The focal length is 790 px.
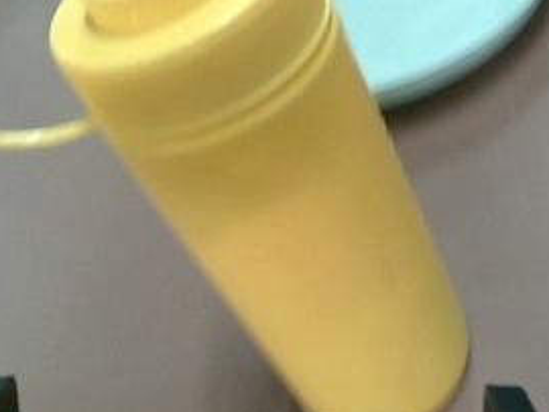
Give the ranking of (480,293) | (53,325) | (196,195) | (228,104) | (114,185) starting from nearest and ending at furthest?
(228,104) → (196,195) → (480,293) → (53,325) → (114,185)

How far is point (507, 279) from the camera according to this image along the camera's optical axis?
28.3cm

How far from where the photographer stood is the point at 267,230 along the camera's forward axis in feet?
0.613

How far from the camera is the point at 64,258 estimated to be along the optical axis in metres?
0.390

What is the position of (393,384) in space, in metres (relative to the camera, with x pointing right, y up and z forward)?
(0.036, -0.053, 0.242)

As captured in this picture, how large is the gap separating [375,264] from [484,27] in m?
0.209

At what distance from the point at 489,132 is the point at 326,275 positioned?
0.527 feet

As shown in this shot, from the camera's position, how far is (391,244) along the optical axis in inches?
8.29

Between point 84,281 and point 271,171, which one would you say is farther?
point 84,281

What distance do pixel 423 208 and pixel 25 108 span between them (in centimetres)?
29.9

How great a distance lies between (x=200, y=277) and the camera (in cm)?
34.5

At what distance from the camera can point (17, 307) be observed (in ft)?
1.242

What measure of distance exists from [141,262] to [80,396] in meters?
0.067

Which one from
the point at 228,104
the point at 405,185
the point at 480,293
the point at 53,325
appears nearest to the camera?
the point at 228,104

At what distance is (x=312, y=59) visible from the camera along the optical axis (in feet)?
0.542

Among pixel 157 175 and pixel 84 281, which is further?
pixel 84 281

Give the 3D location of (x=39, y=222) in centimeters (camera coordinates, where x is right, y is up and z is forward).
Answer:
(-12.2, -0.8, 41.9)

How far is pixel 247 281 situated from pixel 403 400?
7.6 centimetres

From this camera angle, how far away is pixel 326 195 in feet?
0.611

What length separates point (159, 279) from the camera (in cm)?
35.4

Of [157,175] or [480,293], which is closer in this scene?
[157,175]

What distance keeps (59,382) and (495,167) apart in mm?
199

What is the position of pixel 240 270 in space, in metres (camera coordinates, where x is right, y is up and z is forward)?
(-0.008, -0.016, 0.202)
